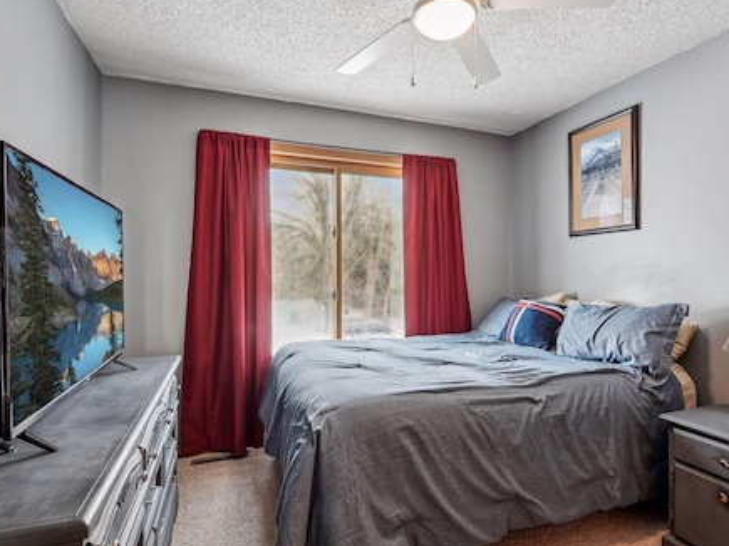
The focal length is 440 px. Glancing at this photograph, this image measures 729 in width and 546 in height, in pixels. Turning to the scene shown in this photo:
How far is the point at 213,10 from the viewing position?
2.39 meters

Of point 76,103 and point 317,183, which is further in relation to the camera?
point 317,183

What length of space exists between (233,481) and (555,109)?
3622 millimetres

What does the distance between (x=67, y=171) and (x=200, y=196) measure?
2.85ft

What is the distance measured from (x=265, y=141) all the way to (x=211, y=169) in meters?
0.45

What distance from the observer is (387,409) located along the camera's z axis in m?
1.70

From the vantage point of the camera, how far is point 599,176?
3131 mm

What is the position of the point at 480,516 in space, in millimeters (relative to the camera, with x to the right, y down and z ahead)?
(481, 1001, 1746)

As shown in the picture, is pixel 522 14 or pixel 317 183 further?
pixel 317 183

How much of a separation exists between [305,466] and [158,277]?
2.23m

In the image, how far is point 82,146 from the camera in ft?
9.22

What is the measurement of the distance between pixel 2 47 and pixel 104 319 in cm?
107

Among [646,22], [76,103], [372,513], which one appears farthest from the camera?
[76,103]

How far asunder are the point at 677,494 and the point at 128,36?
372 cm

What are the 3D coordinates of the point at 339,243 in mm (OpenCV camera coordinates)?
(-188, -242, 3785)

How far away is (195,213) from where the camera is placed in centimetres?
335

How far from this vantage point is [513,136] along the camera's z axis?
4.19 metres

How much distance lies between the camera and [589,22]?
7.57 feet

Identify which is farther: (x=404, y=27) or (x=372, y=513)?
(x=404, y=27)

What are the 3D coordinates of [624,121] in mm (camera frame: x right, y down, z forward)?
(1808, -1047, 2919)

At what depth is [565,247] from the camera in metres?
3.49

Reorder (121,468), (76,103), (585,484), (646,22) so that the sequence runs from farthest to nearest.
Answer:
(76,103) > (646,22) > (585,484) > (121,468)

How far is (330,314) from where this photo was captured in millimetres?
3737
